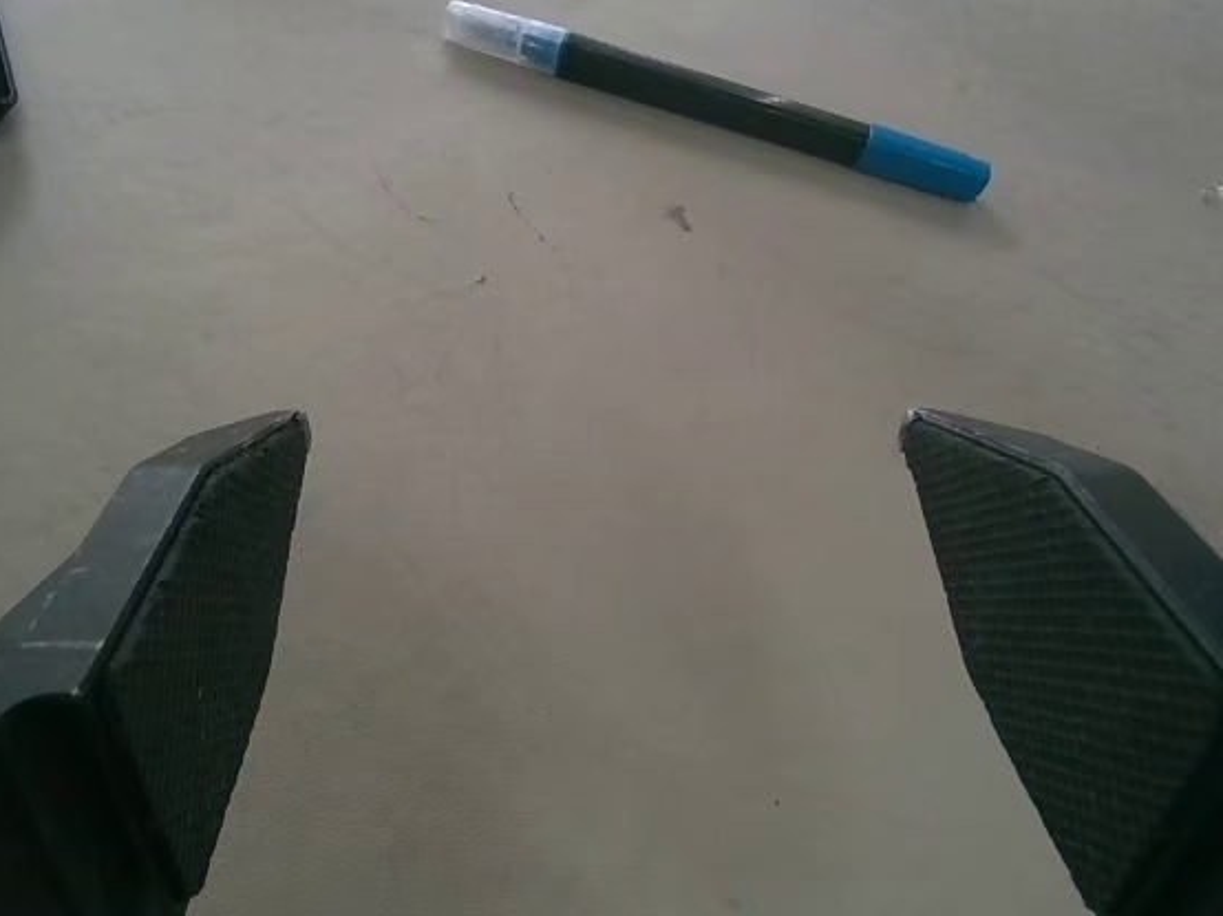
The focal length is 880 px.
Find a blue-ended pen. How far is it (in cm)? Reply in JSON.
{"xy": [881, 153], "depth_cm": 20.8}
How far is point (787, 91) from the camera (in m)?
0.224
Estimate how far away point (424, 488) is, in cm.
13.8
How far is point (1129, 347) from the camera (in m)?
0.186
